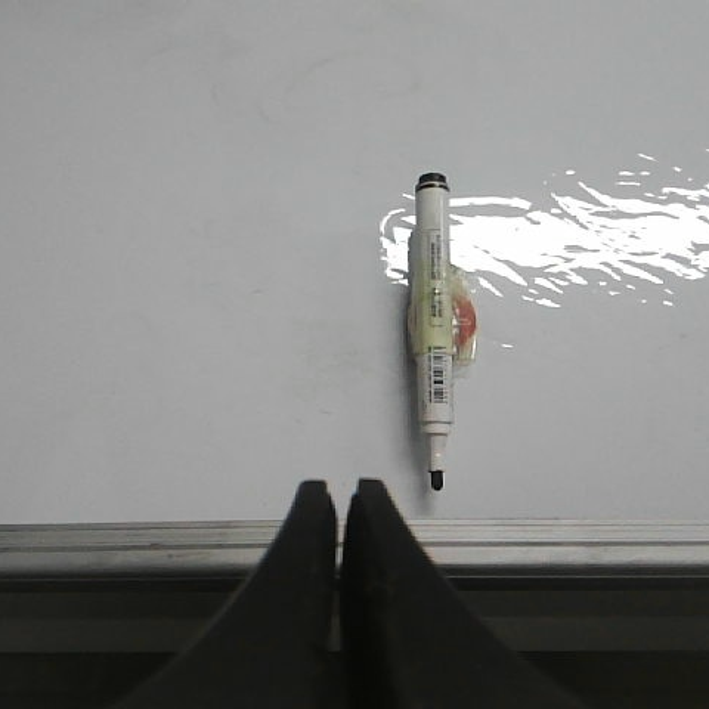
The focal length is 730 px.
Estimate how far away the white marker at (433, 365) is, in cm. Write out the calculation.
Physical size ≈ 13.5 cm
Opposite edges: (424, 175), (439, 489)
Apparent size = √((439 - 424)² + (489 - 175)²) = 314 px
Distance = focal length × physical size / apparent size = 730 × 13.5 / 314 = 31.4 cm
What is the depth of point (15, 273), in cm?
33.6
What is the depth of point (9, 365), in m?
0.320
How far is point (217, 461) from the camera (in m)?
0.306
